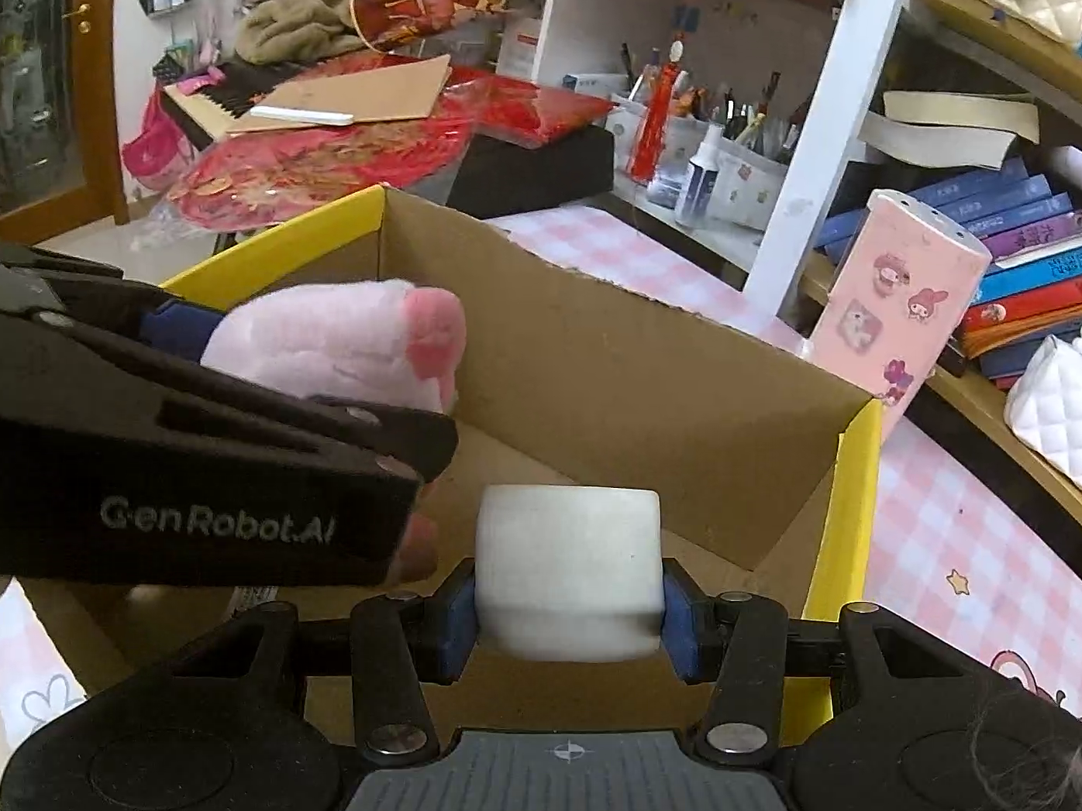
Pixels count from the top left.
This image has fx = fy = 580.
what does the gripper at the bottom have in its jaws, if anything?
it's holding a white, squarish block with rounded edges.
Give the 3D distance separating the plush located at (x=339, y=345) and the white squarish block located at (x=571, y=554). In centimeters, please. No need to be exact. Return JSON.
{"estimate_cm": 7}
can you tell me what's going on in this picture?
two black grippers are holding things over an open cardboard box with yellow edges, on a pink checked tablecloth in a cluttered room with shelves of books.
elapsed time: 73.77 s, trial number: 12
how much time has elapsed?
73.77 s
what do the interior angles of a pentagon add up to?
540 degrees
In the real world, how wide is the white squarish block located at (x=571, y=554), in centimeters? No need to be exact. Return JSON.
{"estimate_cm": 4}
